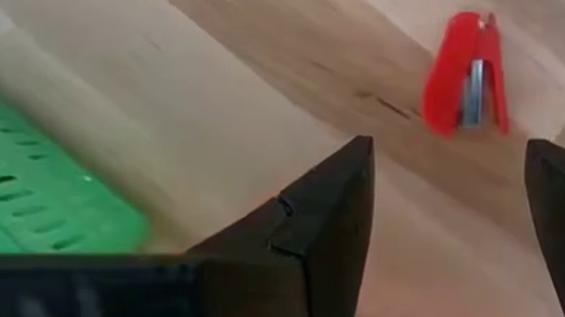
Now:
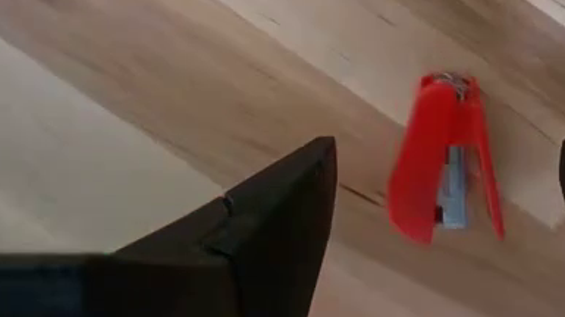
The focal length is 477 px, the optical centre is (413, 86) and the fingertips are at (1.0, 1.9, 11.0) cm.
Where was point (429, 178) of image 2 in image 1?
[455, 89]
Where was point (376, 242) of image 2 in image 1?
[409, 152]
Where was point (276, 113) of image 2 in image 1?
[336, 39]
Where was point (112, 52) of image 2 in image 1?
out of view
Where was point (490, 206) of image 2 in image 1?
[499, 121]
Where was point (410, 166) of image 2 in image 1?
[439, 83]
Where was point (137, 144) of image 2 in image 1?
[223, 59]
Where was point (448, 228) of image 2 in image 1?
[467, 128]
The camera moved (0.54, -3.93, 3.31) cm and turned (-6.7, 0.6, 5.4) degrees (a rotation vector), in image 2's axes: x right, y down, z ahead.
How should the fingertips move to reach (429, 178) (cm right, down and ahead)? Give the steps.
Match in image 1: (455, 89)
Lens distortion: small
Corrected for the turn = (455, 89) rotated by (6.7, -0.6, -5.4) degrees = (448, 29)
Parallax in y = 29 - 178 = -149 px
Pixels from centre = 29 - 86 = -57 px
Depth = (focal length * move down - pixels from centre * move ahead) / parallax = (477 * (-3.93) - (-57) * 3.31) / (-149) = (-1874.61 - (-188.67)) / (-149) = -1685.94 / (-149) = 11.3 cm
Right of the camera = (x - centre x) * depth / focal length = (429 - 413) * 11.3 / 477 = 0.4 cm
Down from the camera = (y - centre y) * depth / focal length = (178 - 86) * 11.3 / 477 = 2.2 cm
From the fingertips = (right, down, depth) - fingertips = (0.4, 2.2, 11.3) - (1.0, 1.9, 11.0) = (-0.6, 0.3, 0.3) cm
Between the fingers? yes
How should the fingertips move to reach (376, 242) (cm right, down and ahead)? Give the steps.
Match in image 1: (409, 152)
Lens distortion: small
Corrected for the turn = (409, 152) rotated by (6.7, -0.6, -5.4) degrees = (408, 96)
Parallax in y = 96 - 242 = -146 px
Pixels from centre = 96 - 86 = 10 px
Depth = (focal length * move down - pixels from centre * move ahead) / parallax = (477 * (-3.93) - 10 * 3.31) / (-146) = (-1874.61 - 33.1) / (-146) = -1907.71 / (-146) = 13.1 cm
Right of the camera = (x - centre x) * depth / focal length = (376 - 413) * 13.1 / 477 = -1.0 cm
Down from the camera = (y - centre y) * depth / focal length = (242 - 86) * 13.1 / 477 = 4.3 cm
From the fingertips = (right, down, depth) - fingertips = (-1.0, 4.3, 13.1) - (1.0, 1.9, 11.0) = (-2.0, 2.4, 2.1) cm
Between the fingers? no
